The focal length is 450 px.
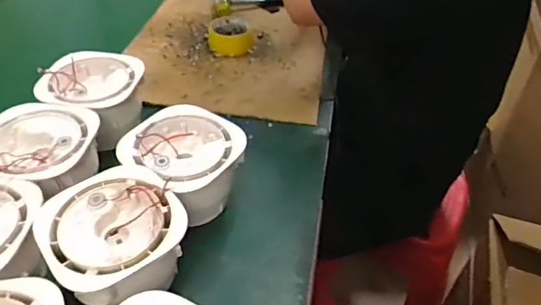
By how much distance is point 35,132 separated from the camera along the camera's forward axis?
0.574m

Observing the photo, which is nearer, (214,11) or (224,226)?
(224,226)

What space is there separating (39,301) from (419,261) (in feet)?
2.695

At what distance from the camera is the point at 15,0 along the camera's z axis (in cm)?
163.2

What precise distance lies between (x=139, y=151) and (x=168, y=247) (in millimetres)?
154

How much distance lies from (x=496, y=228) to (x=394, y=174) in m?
0.219

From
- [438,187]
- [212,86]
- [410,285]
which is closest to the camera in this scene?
[212,86]

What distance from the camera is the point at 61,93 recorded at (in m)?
0.629

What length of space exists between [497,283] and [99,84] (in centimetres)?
71.9

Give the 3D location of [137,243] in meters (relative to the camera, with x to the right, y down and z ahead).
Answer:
(-0.139, 0.094, 0.464)

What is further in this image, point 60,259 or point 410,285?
point 410,285

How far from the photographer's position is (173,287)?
54.7cm

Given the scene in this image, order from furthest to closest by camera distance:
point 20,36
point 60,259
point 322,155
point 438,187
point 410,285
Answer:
point 20,36, point 410,285, point 438,187, point 322,155, point 60,259

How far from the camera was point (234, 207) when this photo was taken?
0.604 m

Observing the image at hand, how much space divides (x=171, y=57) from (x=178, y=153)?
35.1cm

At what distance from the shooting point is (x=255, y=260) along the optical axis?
0.567 meters

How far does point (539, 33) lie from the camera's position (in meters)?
1.192

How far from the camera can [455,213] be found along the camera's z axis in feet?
3.402

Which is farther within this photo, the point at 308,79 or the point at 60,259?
the point at 308,79

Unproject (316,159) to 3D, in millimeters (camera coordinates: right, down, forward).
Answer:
(67, 10, 653)

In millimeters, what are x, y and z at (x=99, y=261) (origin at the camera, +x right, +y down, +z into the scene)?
(-167, 107, 437)

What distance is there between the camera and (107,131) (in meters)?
0.640

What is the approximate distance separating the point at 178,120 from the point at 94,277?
0.238 metres
